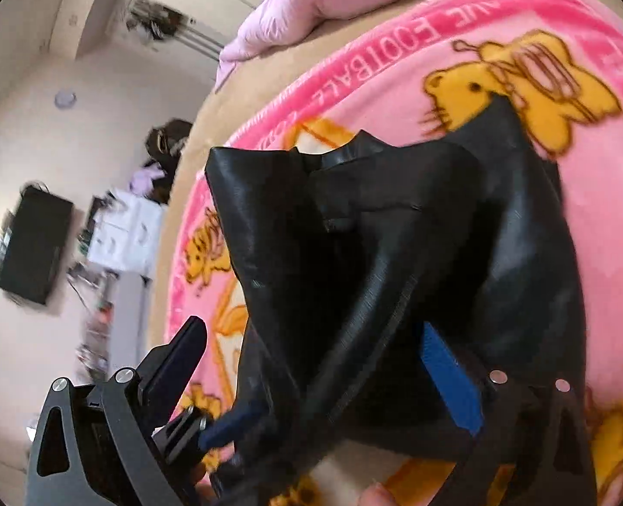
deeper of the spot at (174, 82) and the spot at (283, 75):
The spot at (174, 82).
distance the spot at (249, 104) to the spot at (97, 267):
1.469 m.
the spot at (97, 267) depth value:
1.325 m.
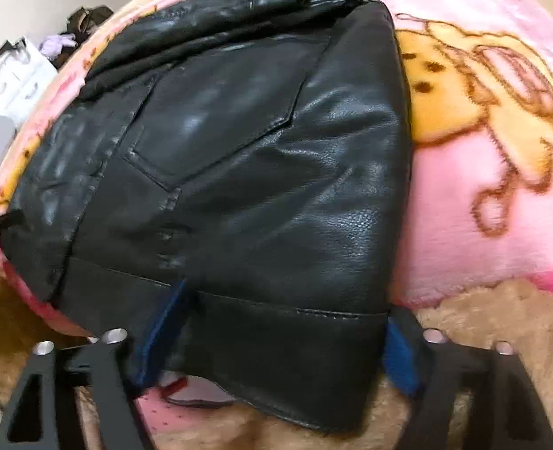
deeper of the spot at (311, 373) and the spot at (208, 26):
The spot at (208, 26).
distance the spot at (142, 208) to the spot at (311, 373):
0.122 m.
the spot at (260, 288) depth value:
0.098 m.
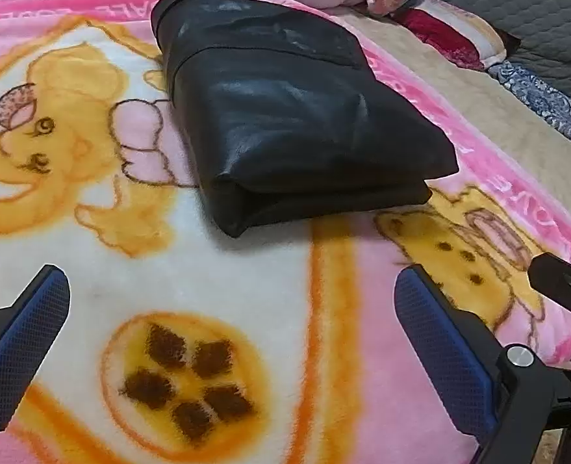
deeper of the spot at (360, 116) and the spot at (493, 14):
The spot at (493, 14).
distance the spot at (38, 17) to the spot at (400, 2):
1.011 m.
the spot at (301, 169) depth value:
0.278 m.
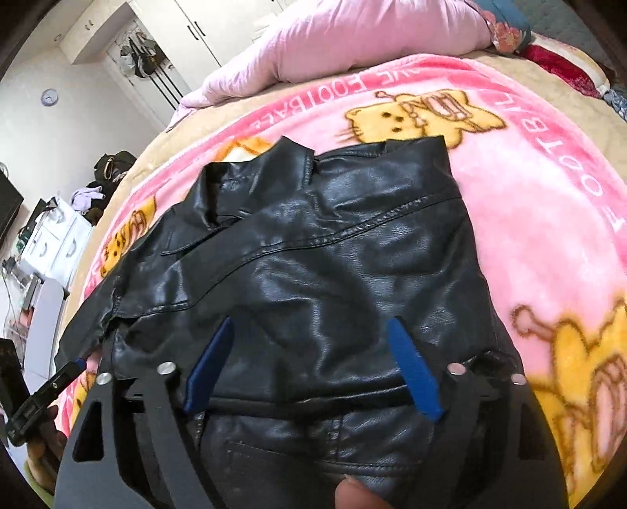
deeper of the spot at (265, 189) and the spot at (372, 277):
The spot at (265, 189).
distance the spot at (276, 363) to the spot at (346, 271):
0.072 m.
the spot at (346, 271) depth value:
0.150 m.
